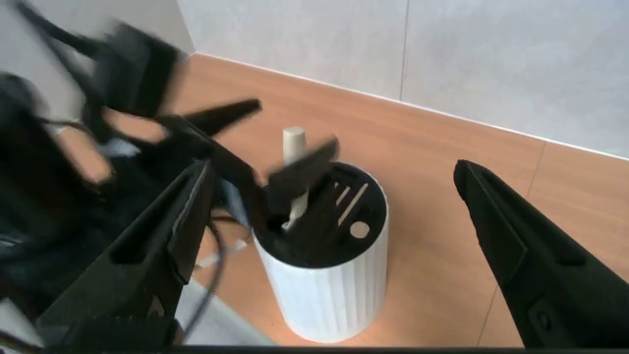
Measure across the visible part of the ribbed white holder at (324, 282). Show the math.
Real span: about 12.6 cm
Edges: (275, 295), (385, 267)
Span in the image = sqrt((385 - 275)^2 + (295 - 267)^2) = 114 px
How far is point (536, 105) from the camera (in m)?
0.60
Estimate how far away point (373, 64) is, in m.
0.75
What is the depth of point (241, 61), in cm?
102.9
